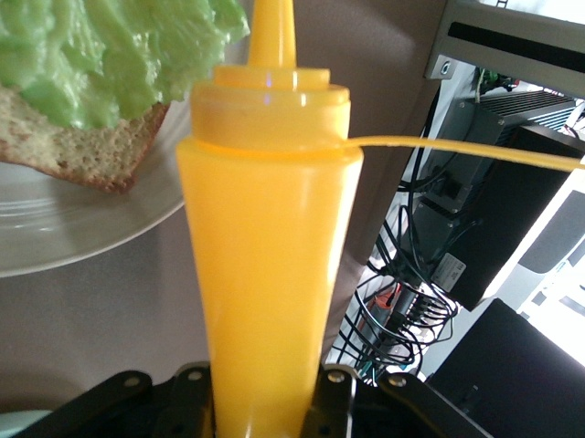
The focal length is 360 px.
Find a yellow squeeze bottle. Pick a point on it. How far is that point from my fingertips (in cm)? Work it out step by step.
Where the fingertips would meet: pixel (271, 349), depth ≈ 16.4 cm
Yellow squeeze bottle: pixel (267, 168), depth ≈ 6.7 cm
Ahead = object depth − fingertip depth = 6.7 − 16.4 = -9.7 cm
Right of the fingertips ≈ 0.6 cm
Down from the fingertips ≈ -7.0 cm
Distance = √(ahead² + right² + down²) = √((-9.7)² + 0.6² + (-7.0)²) = 12.0 cm
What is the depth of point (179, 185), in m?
0.186
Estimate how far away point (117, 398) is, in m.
0.102
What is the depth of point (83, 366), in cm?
24.2
